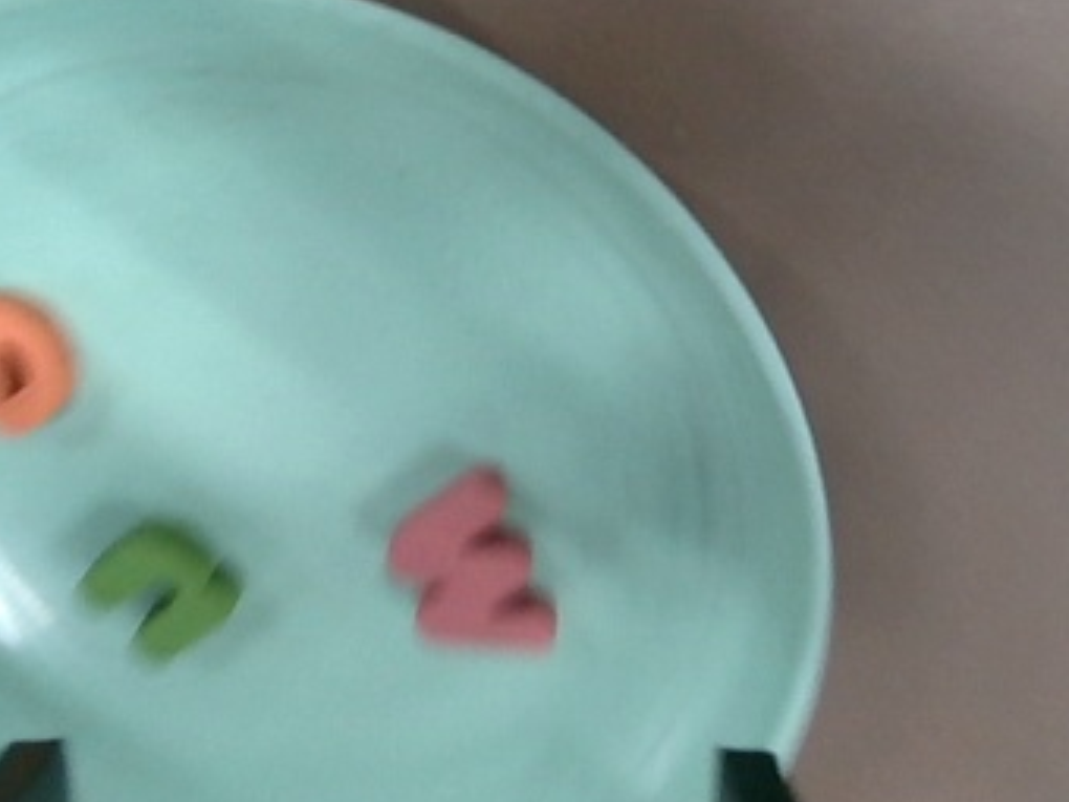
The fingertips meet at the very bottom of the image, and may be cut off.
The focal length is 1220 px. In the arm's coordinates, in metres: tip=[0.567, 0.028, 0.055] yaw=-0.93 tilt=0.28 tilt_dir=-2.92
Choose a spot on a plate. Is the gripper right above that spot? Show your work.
Plate: pixel (259, 183)
Where the gripper would land: (456, 558)
Error right in the picture ≈ -0.031 m
Error up in the picture ≈ 0.067 m
Picture right, in the arm's axes = (cos(yaw), sin(yaw)) = (cos(-0.93), sin(-0.93)) = (0.598, -0.802)
Picture up, in the arm's axes = (-sin(yaw), cos(yaw)) = (0.802, 0.598)
Move = error right · picture right + error up · picture up = -0.031 · (0.598, -0.802) + 0.067 · (0.802, 0.598) = (0.035, 0.065) m
New position = tip + move = (0.567, 0.028) + (0.035, 0.065) = (0.602, 0.093) m
Length of the move = √(0.035² + 0.065²) = 0.074 m
Lined up (within 0.02 m)? 0.074 ≥ 0.02, so no
